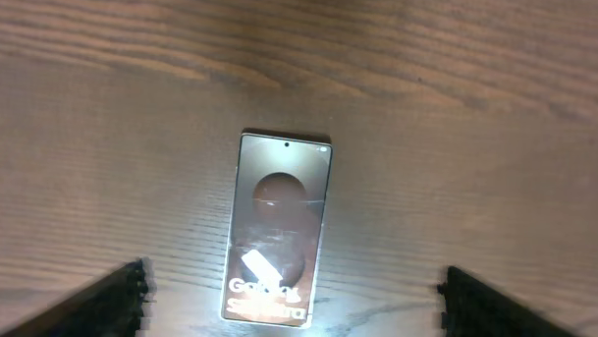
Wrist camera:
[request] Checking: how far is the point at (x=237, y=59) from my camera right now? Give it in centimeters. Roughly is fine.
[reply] 26 centimeters
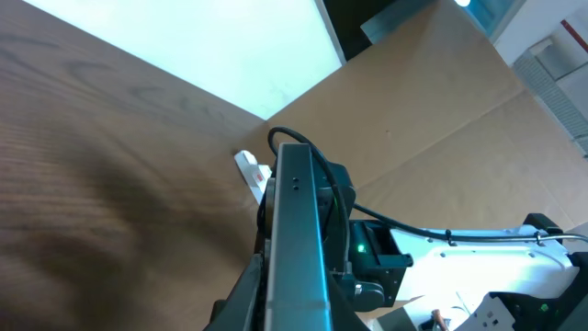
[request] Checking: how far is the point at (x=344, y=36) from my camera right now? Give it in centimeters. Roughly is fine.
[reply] 92 centimeters
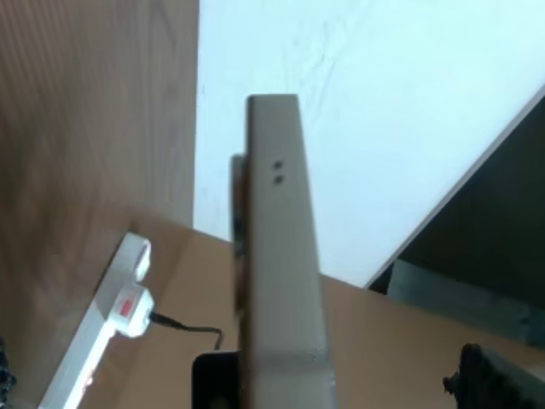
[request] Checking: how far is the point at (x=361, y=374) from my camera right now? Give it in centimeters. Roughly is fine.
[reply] 96 centimeters
